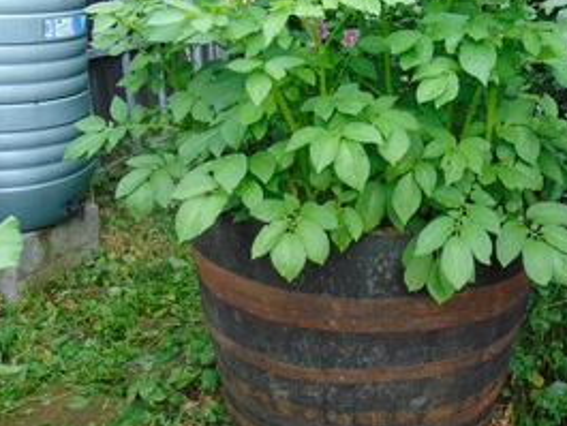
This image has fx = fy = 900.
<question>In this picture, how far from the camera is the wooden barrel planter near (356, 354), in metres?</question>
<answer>1.58</answer>
